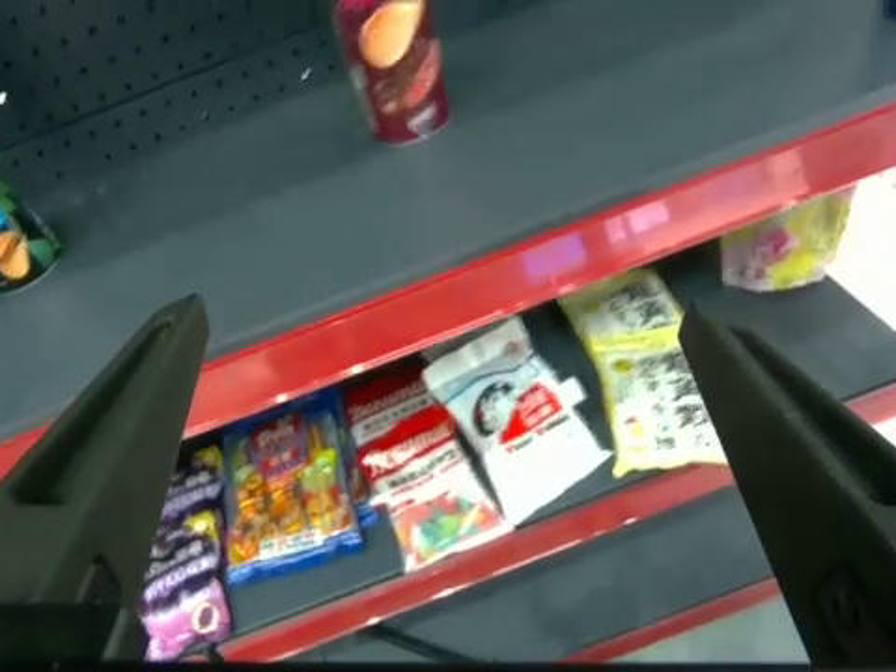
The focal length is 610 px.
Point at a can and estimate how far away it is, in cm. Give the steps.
Pixel: (413, 84)
Opposite edges: (352, 78), (442, 51)
Size in pixels = sqrt((442 - 352)^2 + (78 - 51)^2) = 94 px
Physical size: about 6.6 cm
Depth = focal length * physical size / size in pixels = 610 * 6.6 / 94 = 42.8 cm
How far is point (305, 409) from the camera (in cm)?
80.6
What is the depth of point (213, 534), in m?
0.747
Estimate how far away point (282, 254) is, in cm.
41.2
